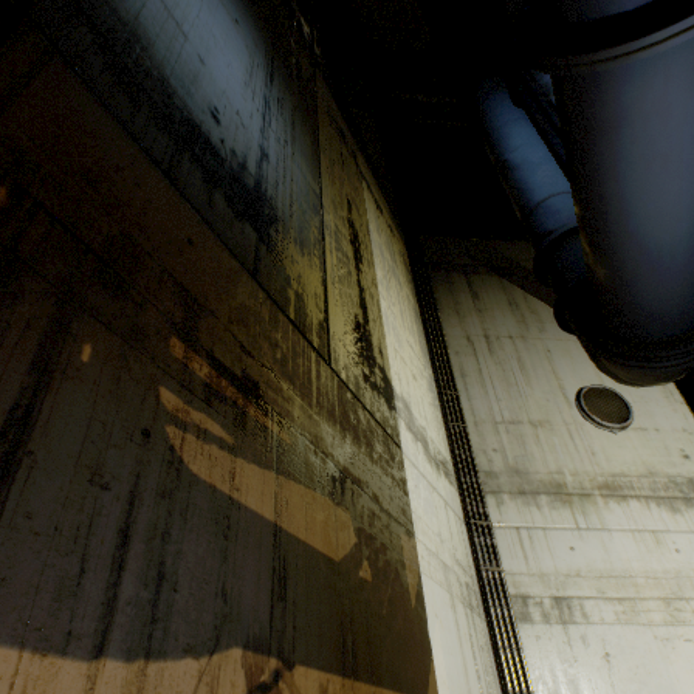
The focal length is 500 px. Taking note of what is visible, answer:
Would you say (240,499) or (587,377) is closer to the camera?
(240,499)

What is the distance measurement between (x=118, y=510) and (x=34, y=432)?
14.4 inches

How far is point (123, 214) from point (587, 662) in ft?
20.4

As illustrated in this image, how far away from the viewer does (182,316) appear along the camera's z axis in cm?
222

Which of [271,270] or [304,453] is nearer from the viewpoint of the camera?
[304,453]

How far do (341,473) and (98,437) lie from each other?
195 centimetres

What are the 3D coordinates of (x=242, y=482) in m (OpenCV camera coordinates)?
(-0.48, 0.62, 2.19)

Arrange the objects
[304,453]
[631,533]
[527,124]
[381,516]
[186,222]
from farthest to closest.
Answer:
[631,533], [527,124], [381,516], [304,453], [186,222]

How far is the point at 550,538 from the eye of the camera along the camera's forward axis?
626 centimetres

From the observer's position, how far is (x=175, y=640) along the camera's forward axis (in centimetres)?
153

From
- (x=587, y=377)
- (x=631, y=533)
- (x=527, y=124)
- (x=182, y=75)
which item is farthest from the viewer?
(x=587, y=377)

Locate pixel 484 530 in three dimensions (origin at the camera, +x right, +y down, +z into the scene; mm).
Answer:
(1654, 2261, 6108)

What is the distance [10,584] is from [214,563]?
2.66 feet

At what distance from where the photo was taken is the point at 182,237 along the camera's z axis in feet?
8.10

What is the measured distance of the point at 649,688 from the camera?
528 cm

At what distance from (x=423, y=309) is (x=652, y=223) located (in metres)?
6.72

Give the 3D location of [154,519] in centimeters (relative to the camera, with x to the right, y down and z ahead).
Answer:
(-67, 60, 163)

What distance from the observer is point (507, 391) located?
25.6 ft

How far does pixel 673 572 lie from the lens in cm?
622

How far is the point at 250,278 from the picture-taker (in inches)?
119

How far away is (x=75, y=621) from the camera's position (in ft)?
4.08

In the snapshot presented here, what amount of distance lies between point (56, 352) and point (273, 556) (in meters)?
1.31

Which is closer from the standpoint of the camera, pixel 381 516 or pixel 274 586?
pixel 274 586
